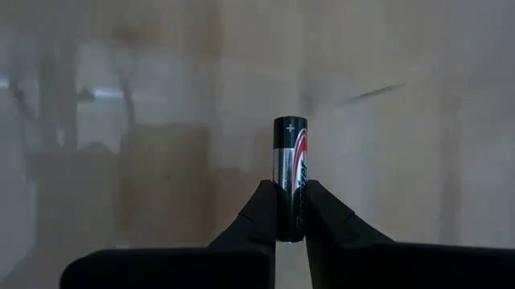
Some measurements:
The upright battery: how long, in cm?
4.4 cm

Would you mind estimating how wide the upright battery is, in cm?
1.3 cm

